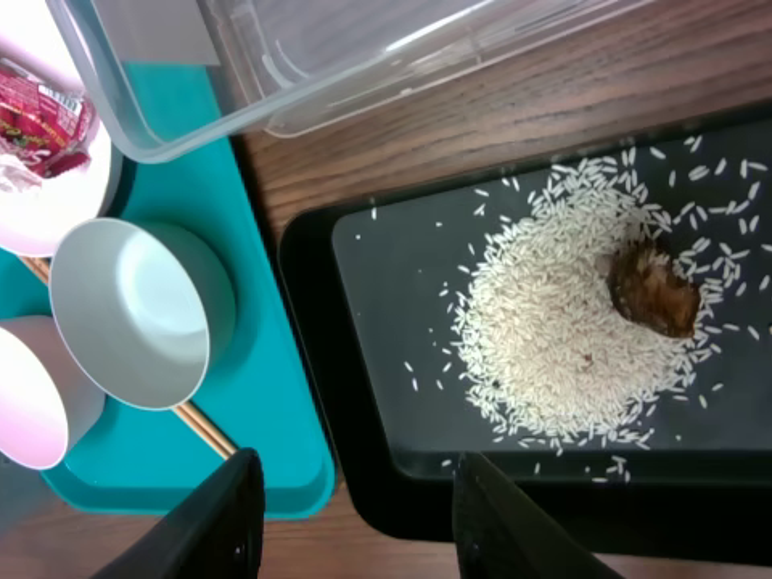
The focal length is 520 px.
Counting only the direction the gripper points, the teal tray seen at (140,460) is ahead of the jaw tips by 9.8 inches.
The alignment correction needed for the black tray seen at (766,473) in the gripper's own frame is 7.5 inches to the right and 4.2 inches down.
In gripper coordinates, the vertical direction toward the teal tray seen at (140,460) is down.
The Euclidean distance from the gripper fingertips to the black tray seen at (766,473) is 9.7 inches.
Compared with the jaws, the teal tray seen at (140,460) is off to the left.
